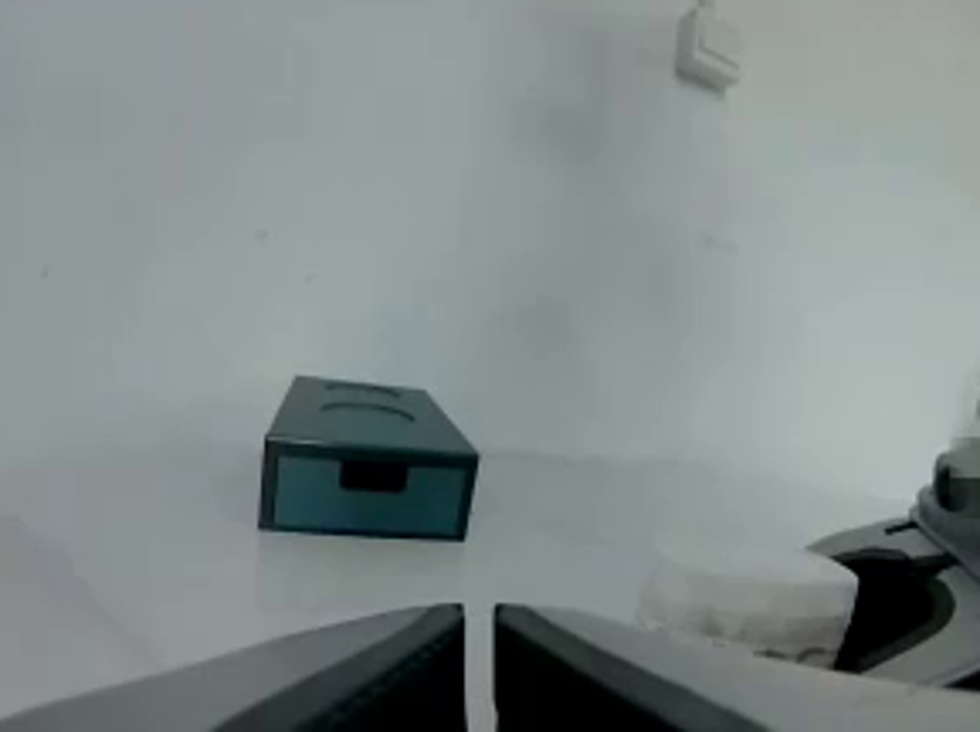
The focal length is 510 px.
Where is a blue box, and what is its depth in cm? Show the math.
Position in the image: (357, 459)
Endpoints: (266, 452), (476, 466)
Apparent size = √((476 - 266)² + (466 - 452)²) = 210 px
Physical size ≈ 14.6 cm
Distance from the camera = focal length × physical size / apparent size = 510 × 14.6 / 210 = 35.5 cm
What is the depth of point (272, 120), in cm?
50.9
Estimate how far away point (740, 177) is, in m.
0.674
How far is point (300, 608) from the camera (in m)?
0.259
